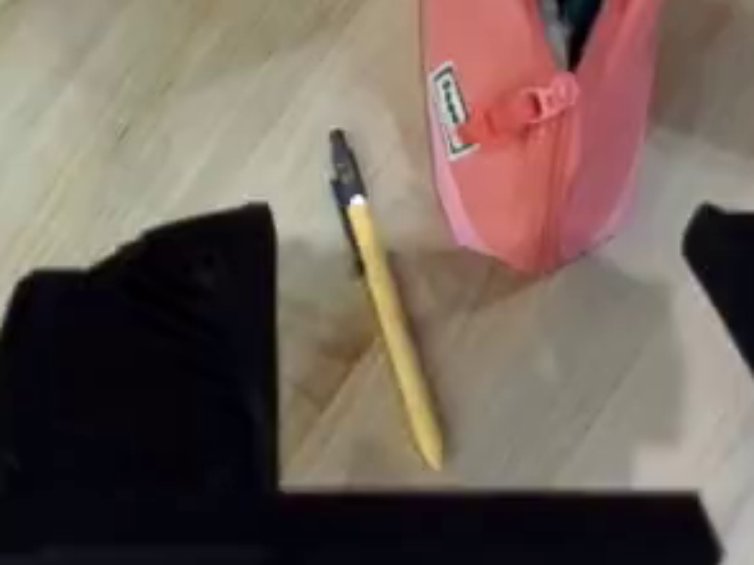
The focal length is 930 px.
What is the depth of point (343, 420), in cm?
39.2
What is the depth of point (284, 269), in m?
0.406
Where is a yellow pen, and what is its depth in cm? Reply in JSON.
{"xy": [343, 164], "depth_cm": 40.7}
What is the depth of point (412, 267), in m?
0.401
